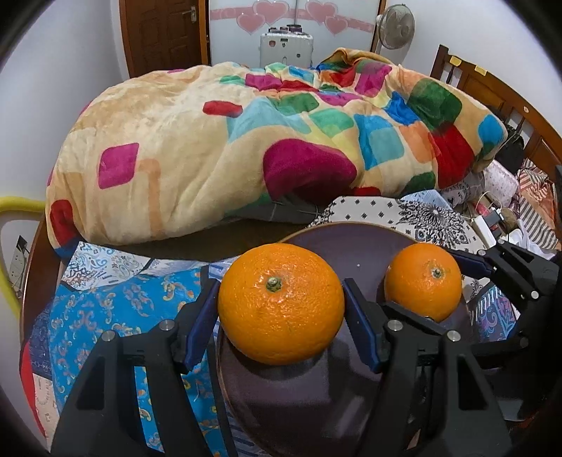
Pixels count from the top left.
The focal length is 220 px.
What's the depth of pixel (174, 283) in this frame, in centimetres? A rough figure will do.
16 centimetres
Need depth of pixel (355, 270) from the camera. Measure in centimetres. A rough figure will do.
17 centimetres
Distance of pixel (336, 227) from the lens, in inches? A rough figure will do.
7 inches
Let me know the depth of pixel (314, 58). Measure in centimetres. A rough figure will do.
141 centimetres
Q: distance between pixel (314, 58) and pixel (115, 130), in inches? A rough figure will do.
70 inches
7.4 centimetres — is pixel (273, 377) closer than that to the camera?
no
